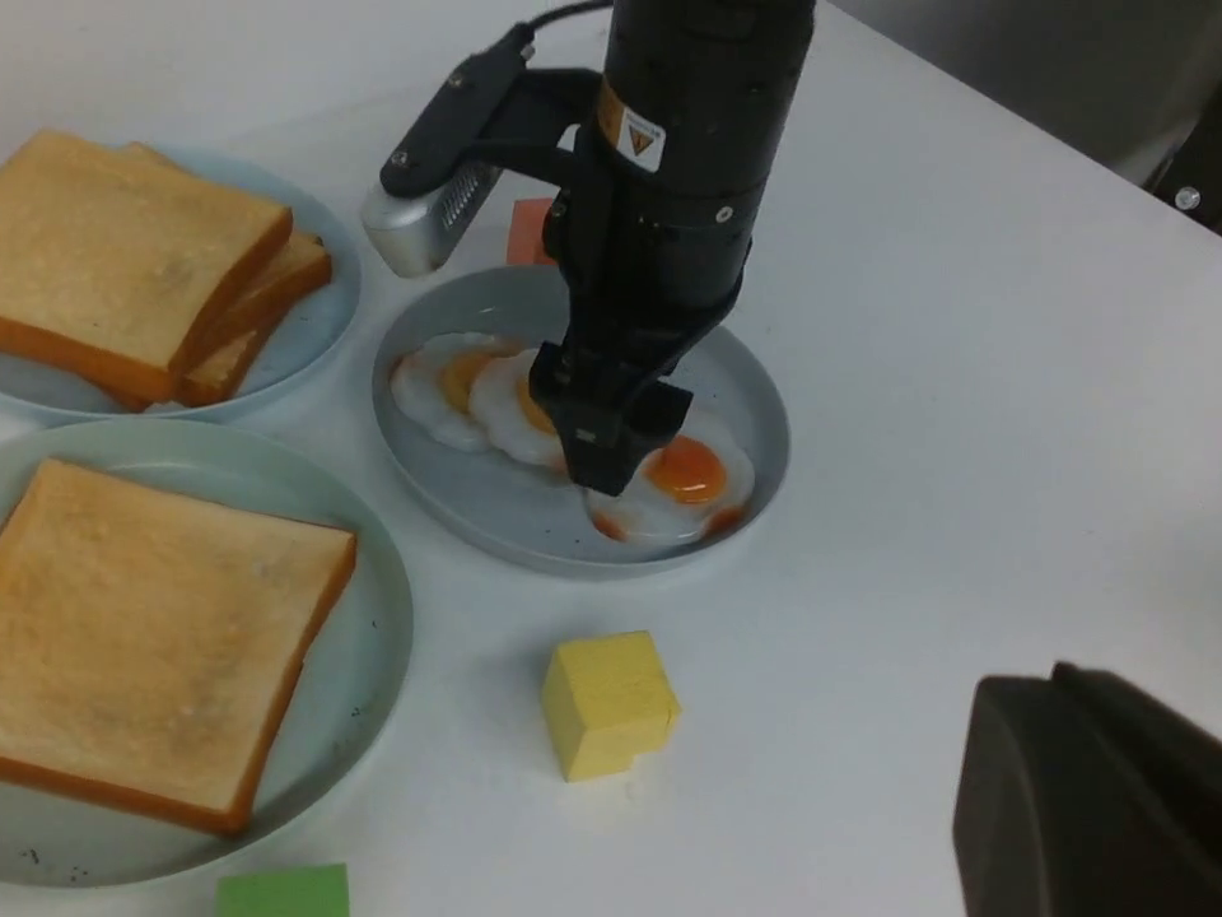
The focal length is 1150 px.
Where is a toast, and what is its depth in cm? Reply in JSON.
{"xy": [98, 679], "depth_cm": 36.0}
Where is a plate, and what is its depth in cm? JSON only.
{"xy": [18, 836], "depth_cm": 34.7}
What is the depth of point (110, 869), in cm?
34.4
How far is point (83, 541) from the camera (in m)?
0.386
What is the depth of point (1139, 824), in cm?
8.5
